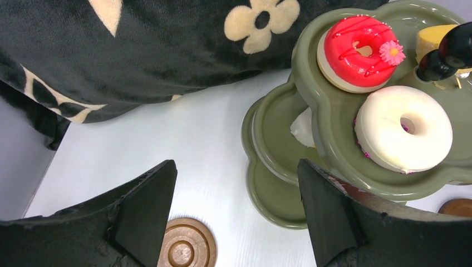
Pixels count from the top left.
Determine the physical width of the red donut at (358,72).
2.5 in.

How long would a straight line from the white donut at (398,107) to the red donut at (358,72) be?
1.6 in.

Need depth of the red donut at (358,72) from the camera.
7.4 in.

